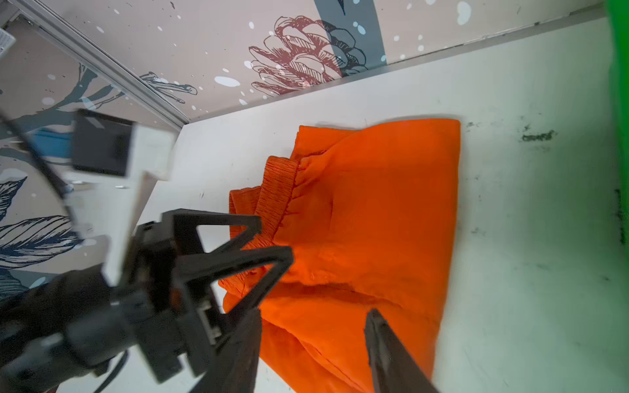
lens-to-spot at (54, 377) distance (cm)	12
the spot at (535, 169) distance from lens (cm)	22
distance to the spot at (481, 98) minus distance to the spot at (433, 228) (cm)	5
the spot at (191, 63) depth from viewpoint (cm)	51
farther of the spot at (58, 66) and the spot at (476, 275)	spot at (58, 66)
the spot at (58, 66) → the spot at (476, 275) length (cm)	86
